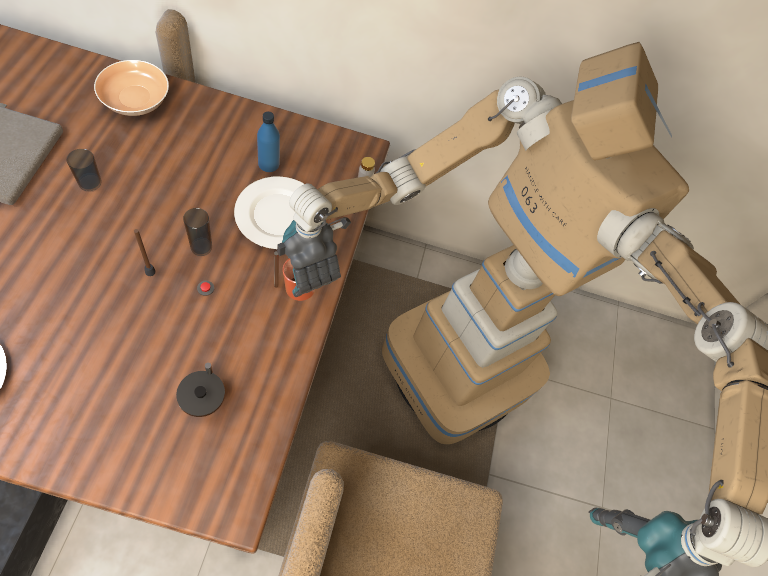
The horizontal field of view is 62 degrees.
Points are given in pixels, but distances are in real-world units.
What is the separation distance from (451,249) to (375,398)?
782 millimetres

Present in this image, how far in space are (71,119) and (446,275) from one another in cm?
156.2

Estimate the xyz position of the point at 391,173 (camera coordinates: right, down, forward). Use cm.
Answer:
(1.9, -29.0, 163.2)

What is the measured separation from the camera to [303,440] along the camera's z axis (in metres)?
2.39

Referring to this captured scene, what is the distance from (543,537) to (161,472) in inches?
57.39

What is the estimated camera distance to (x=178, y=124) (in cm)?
204.2

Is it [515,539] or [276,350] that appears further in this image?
[515,539]

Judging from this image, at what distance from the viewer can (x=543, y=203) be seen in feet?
4.97

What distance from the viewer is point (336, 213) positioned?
149.5cm

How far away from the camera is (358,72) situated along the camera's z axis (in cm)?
214.0

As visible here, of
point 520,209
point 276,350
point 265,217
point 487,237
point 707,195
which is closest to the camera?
point 520,209

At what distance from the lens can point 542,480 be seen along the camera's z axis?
245.8 cm

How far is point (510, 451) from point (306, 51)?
1636 millimetres

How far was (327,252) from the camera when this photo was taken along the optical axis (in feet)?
5.04

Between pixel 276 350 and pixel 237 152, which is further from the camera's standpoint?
pixel 237 152

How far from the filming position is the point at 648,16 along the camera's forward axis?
1.73m

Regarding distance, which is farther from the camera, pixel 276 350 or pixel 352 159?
pixel 352 159

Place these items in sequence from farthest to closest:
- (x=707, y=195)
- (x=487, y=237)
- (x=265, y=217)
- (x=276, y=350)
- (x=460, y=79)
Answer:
(x=487, y=237) > (x=707, y=195) > (x=460, y=79) > (x=265, y=217) > (x=276, y=350)

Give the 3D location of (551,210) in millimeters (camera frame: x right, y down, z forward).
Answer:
(390, -180, 1503)

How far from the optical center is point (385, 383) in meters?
2.54

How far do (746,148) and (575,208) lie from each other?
93.3 cm

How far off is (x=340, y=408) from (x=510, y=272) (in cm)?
95.6

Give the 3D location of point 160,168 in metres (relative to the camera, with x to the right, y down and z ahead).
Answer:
(-0.677, -0.362, 1.954)
